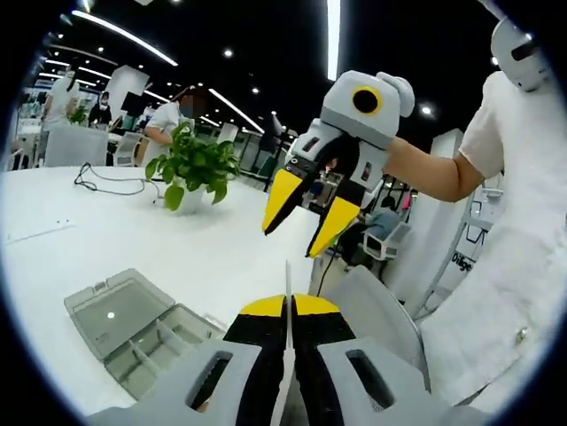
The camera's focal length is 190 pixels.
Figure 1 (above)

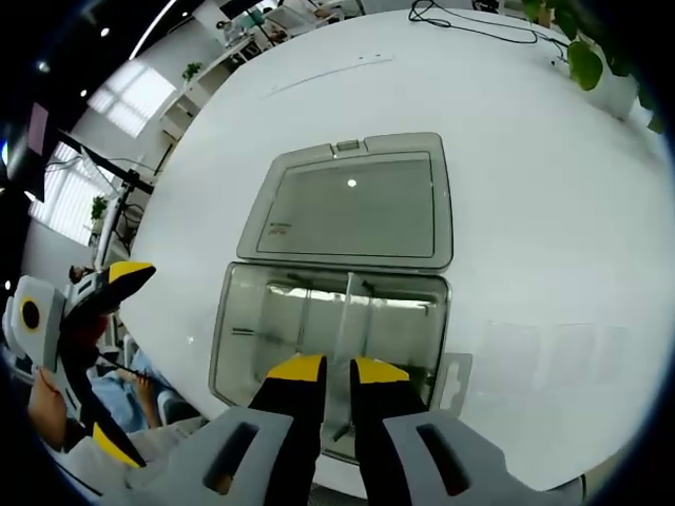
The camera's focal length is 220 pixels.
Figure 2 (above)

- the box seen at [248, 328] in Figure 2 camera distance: 0.2 m
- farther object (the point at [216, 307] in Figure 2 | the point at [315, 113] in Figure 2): the point at [315, 113] in Figure 2
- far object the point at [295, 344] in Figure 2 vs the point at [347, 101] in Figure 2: the point at [347, 101] in Figure 2
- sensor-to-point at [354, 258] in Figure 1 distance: 2.7 m
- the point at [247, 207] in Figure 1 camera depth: 1.1 m
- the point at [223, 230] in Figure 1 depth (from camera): 0.6 m
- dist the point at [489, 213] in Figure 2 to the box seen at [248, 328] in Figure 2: 0.2 m
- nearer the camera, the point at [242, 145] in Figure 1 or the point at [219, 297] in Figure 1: the point at [219, 297] in Figure 1
